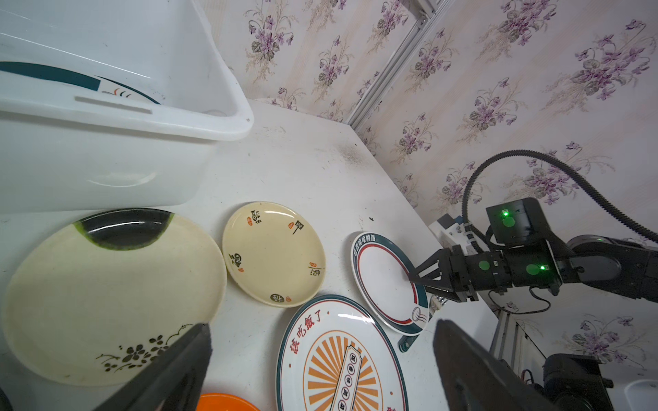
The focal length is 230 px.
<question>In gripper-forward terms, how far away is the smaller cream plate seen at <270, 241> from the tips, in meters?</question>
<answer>0.218 m in the pointing direction.</answer>
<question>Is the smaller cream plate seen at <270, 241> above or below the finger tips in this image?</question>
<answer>The smaller cream plate seen at <270, 241> appears above the finger tips in the image.</answer>
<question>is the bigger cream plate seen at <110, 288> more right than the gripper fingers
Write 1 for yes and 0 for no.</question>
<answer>0</answer>
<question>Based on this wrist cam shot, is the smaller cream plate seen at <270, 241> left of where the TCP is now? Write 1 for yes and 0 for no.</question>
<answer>1</answer>
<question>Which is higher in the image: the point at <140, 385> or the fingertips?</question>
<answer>The fingertips are higher in the image.</answer>
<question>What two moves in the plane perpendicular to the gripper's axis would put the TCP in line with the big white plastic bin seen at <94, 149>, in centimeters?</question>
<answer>Go 17.6 cm left and 4.2 cm up.</answer>
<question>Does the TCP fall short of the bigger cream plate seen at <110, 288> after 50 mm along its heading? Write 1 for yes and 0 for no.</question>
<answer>1</answer>
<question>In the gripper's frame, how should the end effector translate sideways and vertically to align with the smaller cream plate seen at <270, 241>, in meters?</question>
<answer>The gripper should go 0.075 m left and 0.112 m down.</answer>
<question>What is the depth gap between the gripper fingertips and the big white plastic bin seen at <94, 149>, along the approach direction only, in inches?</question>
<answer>Looks like 4.7 in.</answer>
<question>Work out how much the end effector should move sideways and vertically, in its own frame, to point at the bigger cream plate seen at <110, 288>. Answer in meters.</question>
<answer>The sideways and vertical offset from the gripper's axis to the bigger cream plate seen at <110, 288> is 0.190 m left and 0.070 m down.</answer>
